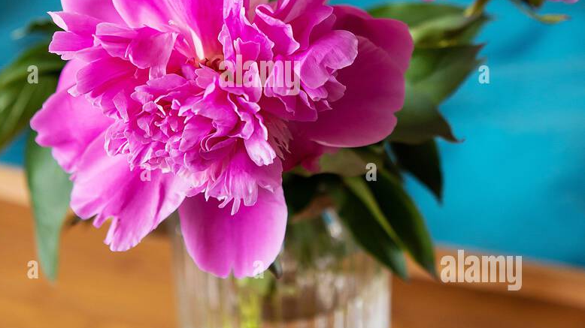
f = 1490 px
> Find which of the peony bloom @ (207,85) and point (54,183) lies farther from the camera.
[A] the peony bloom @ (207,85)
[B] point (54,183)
[B] point (54,183)
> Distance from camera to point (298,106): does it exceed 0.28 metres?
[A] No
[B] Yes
[B] Yes
